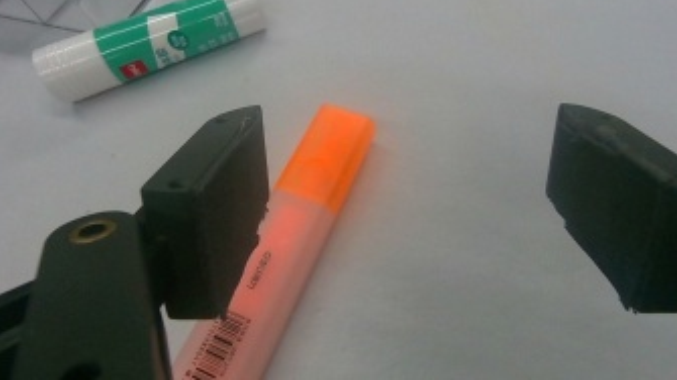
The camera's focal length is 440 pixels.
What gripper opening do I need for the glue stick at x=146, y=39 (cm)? 2.5 cm
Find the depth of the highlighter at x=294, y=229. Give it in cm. 14.4 cm
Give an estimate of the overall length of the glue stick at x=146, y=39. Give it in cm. 9.6 cm
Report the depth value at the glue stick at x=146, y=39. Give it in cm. 18.9 cm
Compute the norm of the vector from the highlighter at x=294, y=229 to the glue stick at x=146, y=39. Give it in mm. 112 mm
